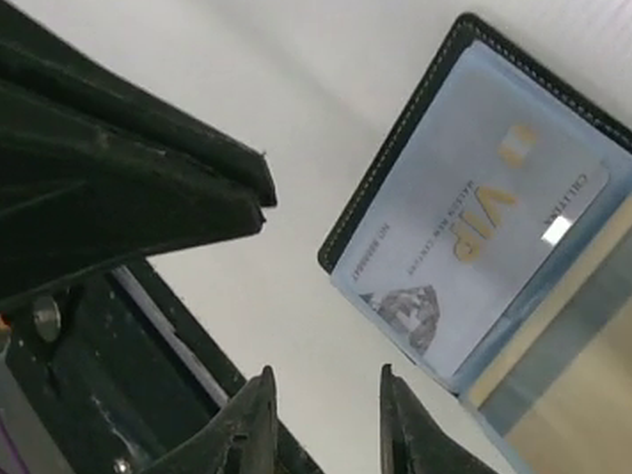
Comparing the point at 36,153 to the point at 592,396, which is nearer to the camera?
the point at 36,153

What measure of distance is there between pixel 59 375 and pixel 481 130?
31.4cm

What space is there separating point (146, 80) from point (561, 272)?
8.83 inches

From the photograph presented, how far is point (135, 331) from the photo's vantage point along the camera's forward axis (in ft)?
1.216

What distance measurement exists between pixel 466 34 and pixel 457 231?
0.204ft

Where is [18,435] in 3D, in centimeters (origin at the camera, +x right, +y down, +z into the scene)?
(-20.1, 13.5, 47.0)

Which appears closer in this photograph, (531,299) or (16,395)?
(531,299)

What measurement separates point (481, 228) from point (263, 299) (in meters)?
0.115

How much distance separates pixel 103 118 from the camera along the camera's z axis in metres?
0.145

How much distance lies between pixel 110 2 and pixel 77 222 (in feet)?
0.787

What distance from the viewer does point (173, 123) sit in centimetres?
14.9

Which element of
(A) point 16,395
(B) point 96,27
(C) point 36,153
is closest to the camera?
(C) point 36,153

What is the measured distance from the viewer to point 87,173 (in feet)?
0.457

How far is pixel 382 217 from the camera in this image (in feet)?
0.808

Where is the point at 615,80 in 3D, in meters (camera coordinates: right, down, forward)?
(0.085, -0.044, 0.197)

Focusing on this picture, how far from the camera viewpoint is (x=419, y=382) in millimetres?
247

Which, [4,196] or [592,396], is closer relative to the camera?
[4,196]

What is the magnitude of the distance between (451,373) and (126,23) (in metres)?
0.234

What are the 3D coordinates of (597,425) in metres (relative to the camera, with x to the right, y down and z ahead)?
(0.083, 0.055, 0.196)

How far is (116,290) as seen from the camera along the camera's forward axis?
1.256 feet

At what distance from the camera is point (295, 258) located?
0.939ft

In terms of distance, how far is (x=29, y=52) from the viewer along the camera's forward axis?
0.450 feet

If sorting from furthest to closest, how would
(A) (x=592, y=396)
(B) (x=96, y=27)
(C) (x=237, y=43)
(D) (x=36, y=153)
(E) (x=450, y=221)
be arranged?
1. (B) (x=96, y=27)
2. (C) (x=237, y=43)
3. (E) (x=450, y=221)
4. (A) (x=592, y=396)
5. (D) (x=36, y=153)
